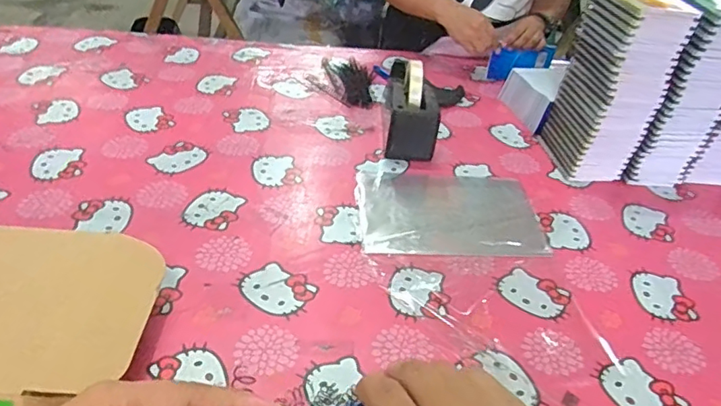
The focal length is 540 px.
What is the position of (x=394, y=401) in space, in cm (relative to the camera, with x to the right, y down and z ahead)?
(1.6, 9.3, 25.0)

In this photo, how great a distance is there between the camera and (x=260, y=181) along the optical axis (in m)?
0.806

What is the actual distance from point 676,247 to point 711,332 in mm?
157

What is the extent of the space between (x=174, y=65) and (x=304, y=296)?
67.0cm

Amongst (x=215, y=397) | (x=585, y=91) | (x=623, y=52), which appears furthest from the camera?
(x=585, y=91)

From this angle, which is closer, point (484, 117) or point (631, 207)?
point (631, 207)

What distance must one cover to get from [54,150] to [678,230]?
96.1 centimetres

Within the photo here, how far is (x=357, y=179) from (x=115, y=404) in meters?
0.617

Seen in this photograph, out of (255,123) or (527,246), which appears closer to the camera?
(527,246)

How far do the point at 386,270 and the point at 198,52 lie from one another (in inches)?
28.00

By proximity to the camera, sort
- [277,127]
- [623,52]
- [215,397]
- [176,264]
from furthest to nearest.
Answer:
[277,127]
[623,52]
[176,264]
[215,397]

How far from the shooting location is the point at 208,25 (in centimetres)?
244.7

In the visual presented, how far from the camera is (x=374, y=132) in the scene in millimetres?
942

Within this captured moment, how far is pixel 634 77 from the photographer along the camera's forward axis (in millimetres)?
763

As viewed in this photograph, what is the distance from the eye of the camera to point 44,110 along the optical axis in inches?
35.70

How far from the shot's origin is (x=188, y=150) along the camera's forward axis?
0.856m

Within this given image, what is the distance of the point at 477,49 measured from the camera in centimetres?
113.7

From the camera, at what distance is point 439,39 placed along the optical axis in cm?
119.0

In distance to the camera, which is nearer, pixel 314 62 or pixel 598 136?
pixel 598 136

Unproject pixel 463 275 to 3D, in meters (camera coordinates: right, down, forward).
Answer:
(0.132, 0.093, 0.689)

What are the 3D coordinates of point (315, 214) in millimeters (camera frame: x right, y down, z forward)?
(-63, 17, 754)

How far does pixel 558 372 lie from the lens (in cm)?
59.1

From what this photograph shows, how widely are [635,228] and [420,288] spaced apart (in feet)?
1.231
